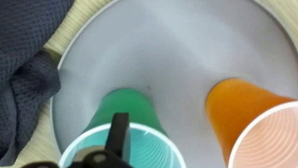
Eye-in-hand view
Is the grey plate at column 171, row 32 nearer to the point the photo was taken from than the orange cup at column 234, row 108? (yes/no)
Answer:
no
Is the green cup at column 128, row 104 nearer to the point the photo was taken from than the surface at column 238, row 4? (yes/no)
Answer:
yes
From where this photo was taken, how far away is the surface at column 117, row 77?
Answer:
0.33 m
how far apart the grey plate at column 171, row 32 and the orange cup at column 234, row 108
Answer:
0.10 m
